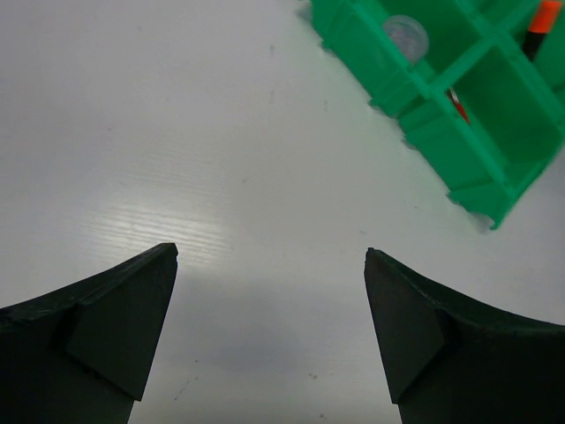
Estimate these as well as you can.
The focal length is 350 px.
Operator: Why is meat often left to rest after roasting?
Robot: Resting lets the juices settle back through the meat, so less runs out when it is cut.
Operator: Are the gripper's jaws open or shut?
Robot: Open
Operator: Tell me how far into the scene the spot at (x=405, y=36) sits, measured from the camera.
Robot: 37.5 cm
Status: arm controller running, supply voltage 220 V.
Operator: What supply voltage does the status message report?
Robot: 220 V
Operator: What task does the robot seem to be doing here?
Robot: It may be moving items into or out of a green compartment organizer, though no action is clearly under way.
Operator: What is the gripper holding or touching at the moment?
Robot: The gripper isn't holding anything, as there is only bare table visible between its jaws.
